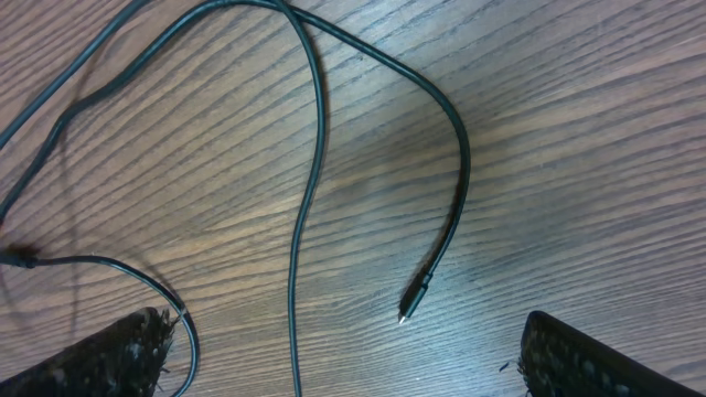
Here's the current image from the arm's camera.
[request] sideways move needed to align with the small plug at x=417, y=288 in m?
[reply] 0.038 metres right
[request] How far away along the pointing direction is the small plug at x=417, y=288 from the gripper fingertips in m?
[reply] 0.092 metres
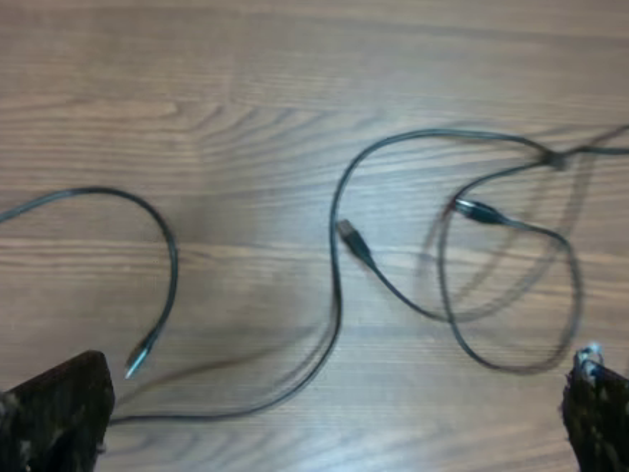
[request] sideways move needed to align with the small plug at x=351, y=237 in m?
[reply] 0.008 metres right
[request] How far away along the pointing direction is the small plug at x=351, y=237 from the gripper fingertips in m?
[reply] 0.301 metres
